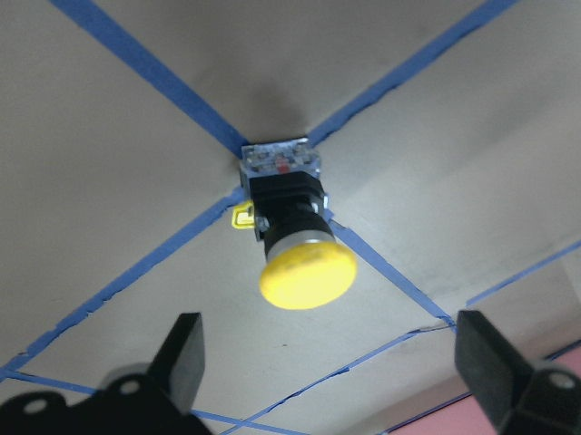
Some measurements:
what is distance of the surface at (362, 213) to the camera
=> 9.9 inches
In terms of depth, which comes first from the camera: the surface at (96, 190) or the surface at (509, 386)?
=> The surface at (509, 386)
how far away is the surface at (156, 331) from the surface at (362, 213)
=> 6.5 inches
Which has the lower depth value, the surface at (136, 332) or the surface at (351, 111)?
=> The surface at (351, 111)
Let me know the depth of the surface at (229, 30).
=> 6.3 inches
Is the surface at (156, 331) less than 7.7 inches out from the lens? Answer yes or no.
=> No
